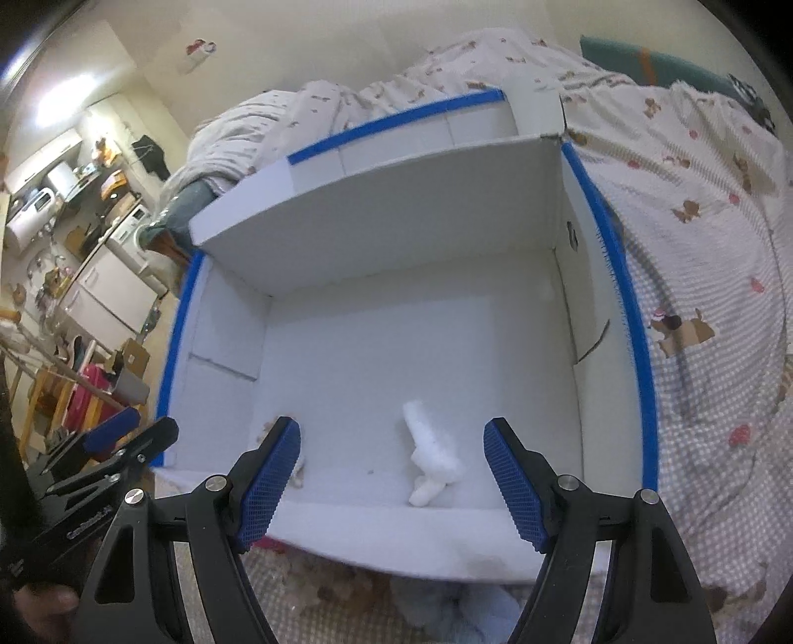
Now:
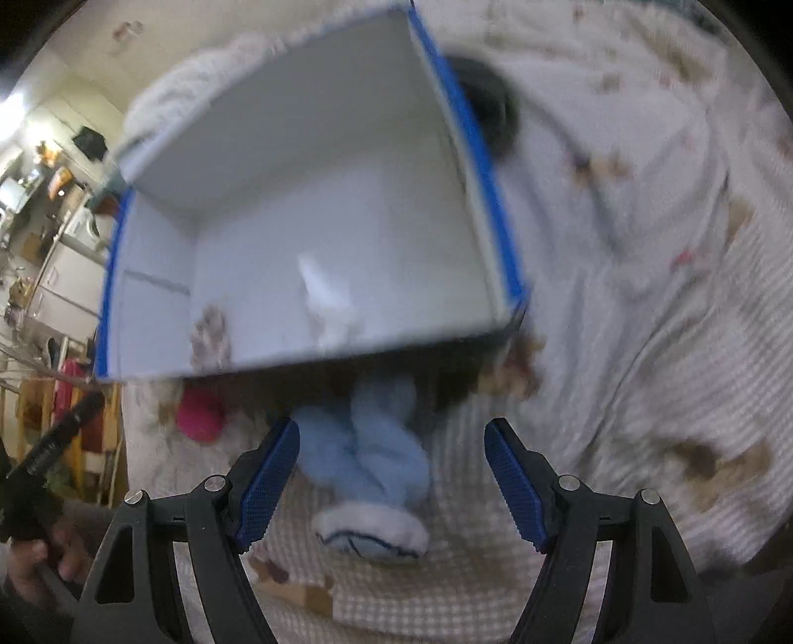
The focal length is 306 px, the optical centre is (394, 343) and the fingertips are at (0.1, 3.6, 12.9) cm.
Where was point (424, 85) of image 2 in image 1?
[556, 223]
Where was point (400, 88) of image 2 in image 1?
[526, 220]
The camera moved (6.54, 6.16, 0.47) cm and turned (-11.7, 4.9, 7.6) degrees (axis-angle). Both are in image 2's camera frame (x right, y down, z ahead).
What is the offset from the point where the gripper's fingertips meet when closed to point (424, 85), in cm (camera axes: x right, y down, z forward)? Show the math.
Match in image 1: (556, 223)
Lens distortion: too large to triangulate
Estimated depth ≈ 18.6 cm
Right of the camera ≈ 2.5 cm
Down from the camera ≈ -21.5 cm
Offset = (right, down, depth) - fingertips = (2.5, -21.5, 18.6) - (0.1, 3.6, 12.9) = (2.4, -25.1, 5.7) cm
Is that point where the fingertips would close? no
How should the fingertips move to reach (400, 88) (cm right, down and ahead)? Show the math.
Match in image 1: (526, 220)
Lens distortion: too large to triangulate
Estimated depth ≈ 18.9 cm
Right of the camera ≈ 0.5 cm
Down from the camera ≈ -21.3 cm
Offset = (right, down, depth) - fingertips = (0.5, -21.3, 18.9) - (0.1, 3.6, 12.9) = (0.4, -24.9, 6.0) cm
Is that point where the fingertips would close? no
